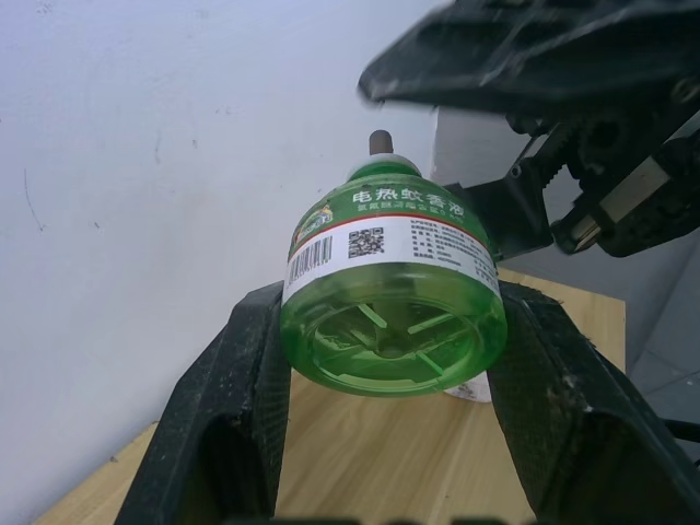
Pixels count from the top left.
The spot at (401, 96) is how far from the camera, in centimeters?
7.7 cm or so.
I'm trying to figure out if the spot at (117, 494) or the green liquid bottle at (388, 252) is closer to the camera. Which?
the green liquid bottle at (388, 252)
Depth reading at the spot at (397, 55), in centimeters?
The spot at (397, 55) sits about 7.6 cm away.
